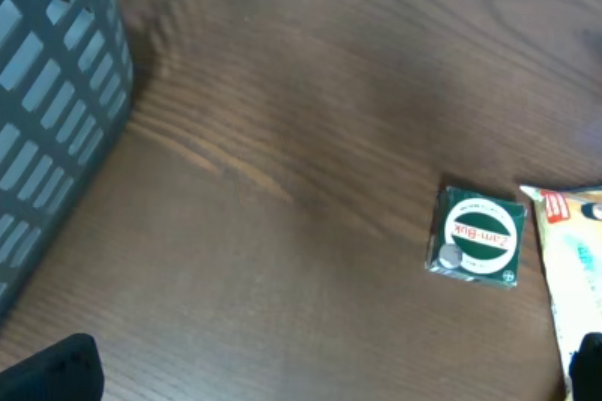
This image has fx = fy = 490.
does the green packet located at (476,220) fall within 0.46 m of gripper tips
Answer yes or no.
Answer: yes
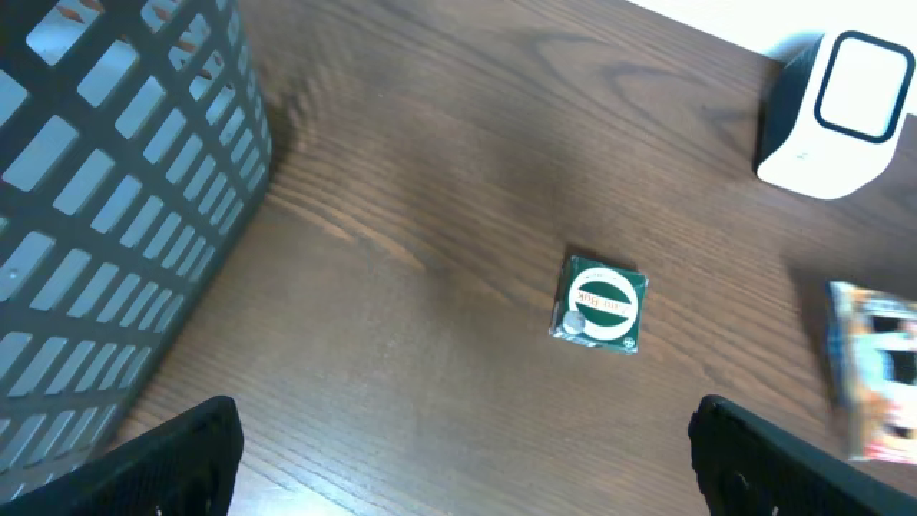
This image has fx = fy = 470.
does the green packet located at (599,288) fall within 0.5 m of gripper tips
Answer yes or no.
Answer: yes
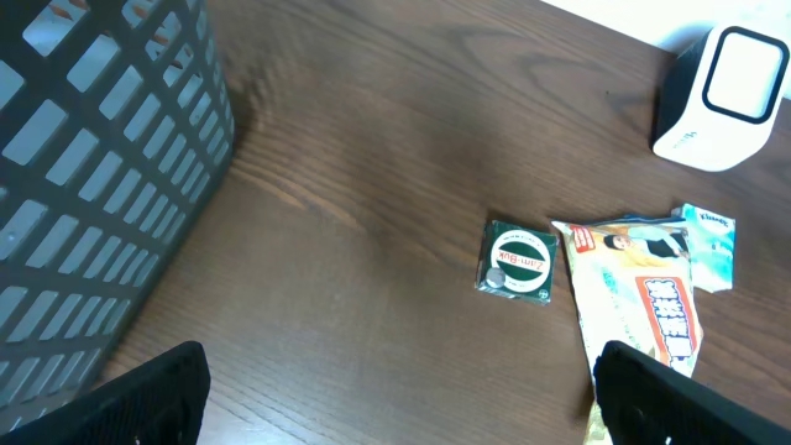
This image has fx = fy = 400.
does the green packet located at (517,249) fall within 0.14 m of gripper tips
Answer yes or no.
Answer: no
